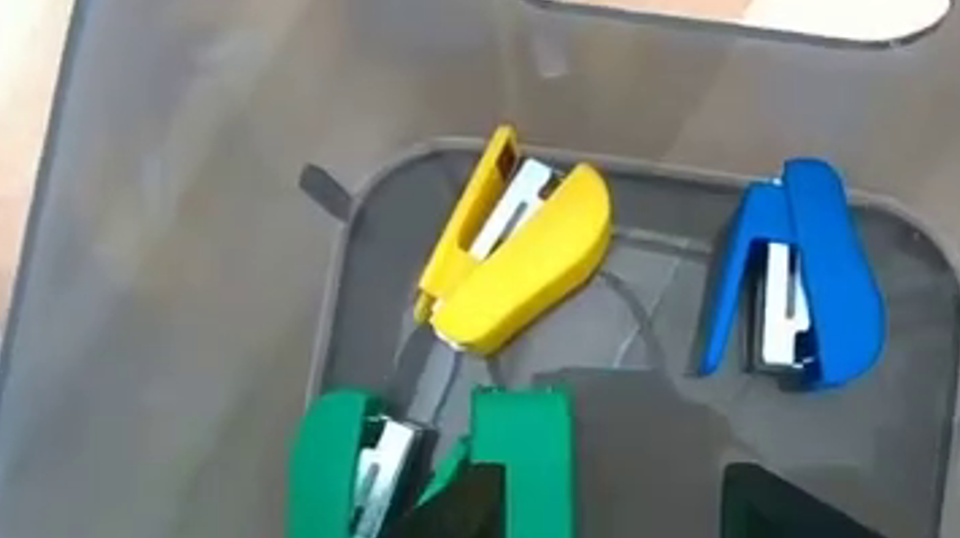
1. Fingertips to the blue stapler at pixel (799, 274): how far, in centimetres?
6.5 centimetres
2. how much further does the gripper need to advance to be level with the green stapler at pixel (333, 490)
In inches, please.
1.5 inches
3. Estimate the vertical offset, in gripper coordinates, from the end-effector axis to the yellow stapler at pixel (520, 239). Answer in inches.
0.8 inches up
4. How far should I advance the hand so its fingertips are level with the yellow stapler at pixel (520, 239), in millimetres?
55 millimetres
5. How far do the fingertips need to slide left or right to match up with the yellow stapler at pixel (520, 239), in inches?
0.5 inches to the left
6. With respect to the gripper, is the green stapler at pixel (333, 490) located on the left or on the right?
Left
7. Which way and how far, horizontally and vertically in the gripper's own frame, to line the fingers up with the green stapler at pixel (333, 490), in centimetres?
4.5 centimetres to the left, 2.0 centimetres down
